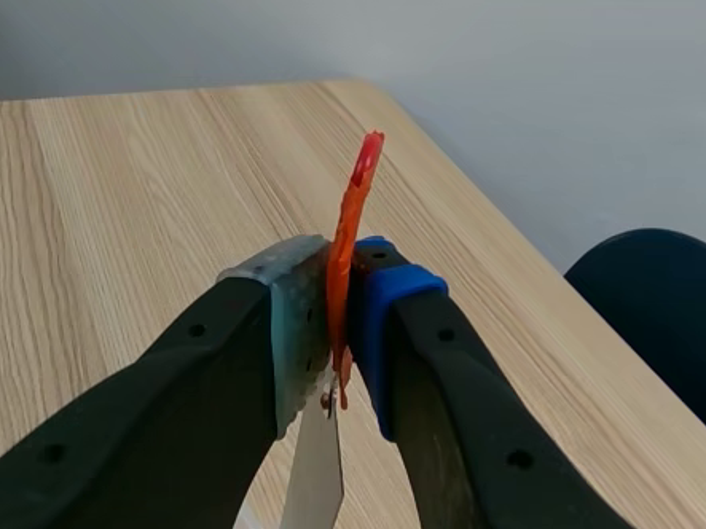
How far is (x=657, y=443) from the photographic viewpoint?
45.1 centimetres

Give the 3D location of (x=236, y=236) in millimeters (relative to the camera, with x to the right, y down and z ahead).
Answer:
(-97, -24, 531)

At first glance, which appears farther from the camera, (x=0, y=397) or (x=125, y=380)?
(x=0, y=397)

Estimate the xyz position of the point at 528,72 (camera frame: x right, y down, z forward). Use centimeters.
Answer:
(21.0, -23.0, 72.6)

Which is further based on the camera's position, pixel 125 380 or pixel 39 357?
pixel 39 357

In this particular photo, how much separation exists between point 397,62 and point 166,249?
390 millimetres

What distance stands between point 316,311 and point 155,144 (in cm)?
52.9

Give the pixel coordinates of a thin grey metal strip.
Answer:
(306,505)

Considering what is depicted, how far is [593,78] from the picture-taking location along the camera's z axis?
2.354 ft

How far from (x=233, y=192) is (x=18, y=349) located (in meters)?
0.224

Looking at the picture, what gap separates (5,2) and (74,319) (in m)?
0.520

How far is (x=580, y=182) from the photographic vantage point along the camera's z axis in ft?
2.675

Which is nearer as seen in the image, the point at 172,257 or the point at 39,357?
the point at 39,357

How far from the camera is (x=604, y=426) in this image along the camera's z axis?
1.494 ft

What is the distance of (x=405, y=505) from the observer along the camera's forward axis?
0.386 m

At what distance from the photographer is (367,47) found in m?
0.738

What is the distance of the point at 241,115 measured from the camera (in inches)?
26.08

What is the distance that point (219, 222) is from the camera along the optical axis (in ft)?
1.772
